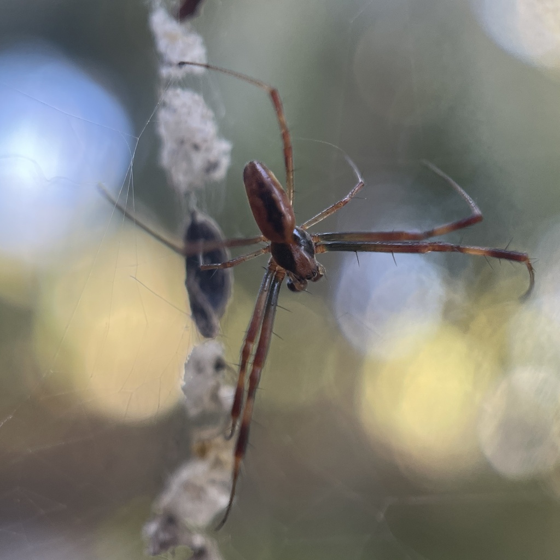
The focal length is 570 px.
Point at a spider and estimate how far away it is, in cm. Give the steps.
Position in the image: (302, 256)
Endpoints: (218, 529), (423, 162)
Span in pixels = sqrt((423 - 218)^2 + (529 - 162)^2) = 420 px
Physical span ≈ 2.1 cm
Depth = focal length * physical span / span in pixels = 570 * 2.1 / 420 = 2.9 cm
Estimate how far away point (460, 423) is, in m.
0.039
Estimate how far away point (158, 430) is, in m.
0.031
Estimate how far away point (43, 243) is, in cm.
3.3
